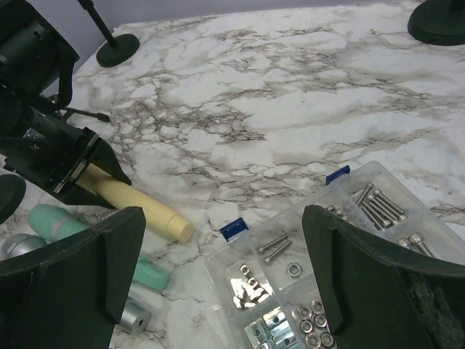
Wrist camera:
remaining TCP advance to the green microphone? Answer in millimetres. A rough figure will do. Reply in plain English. Approx. 112 mm.
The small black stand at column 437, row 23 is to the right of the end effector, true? yes
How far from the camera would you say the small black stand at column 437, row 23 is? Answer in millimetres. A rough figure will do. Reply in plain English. Maybe 398 mm.
